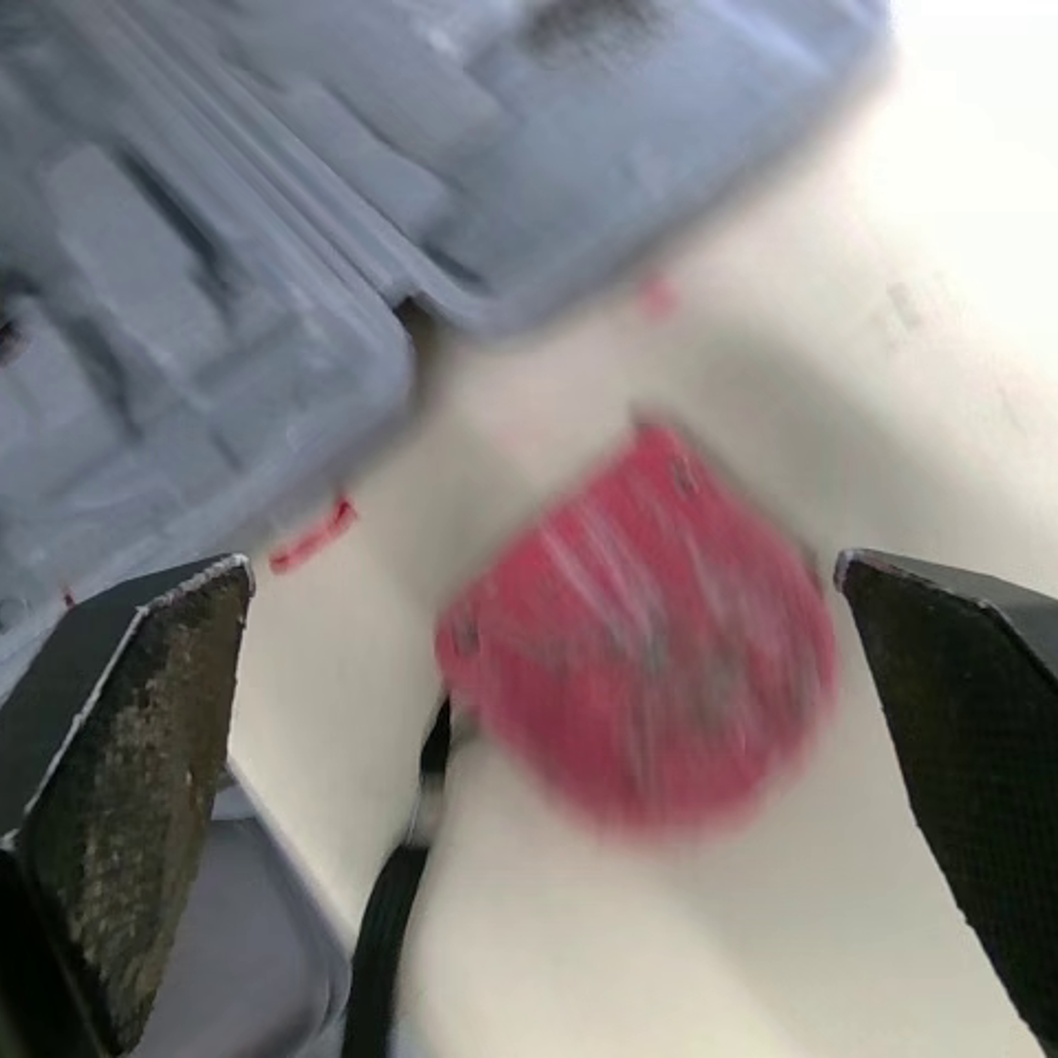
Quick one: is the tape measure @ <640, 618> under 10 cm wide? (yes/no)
Yes.
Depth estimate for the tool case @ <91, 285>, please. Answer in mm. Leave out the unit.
187
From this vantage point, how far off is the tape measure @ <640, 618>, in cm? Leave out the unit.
14.9
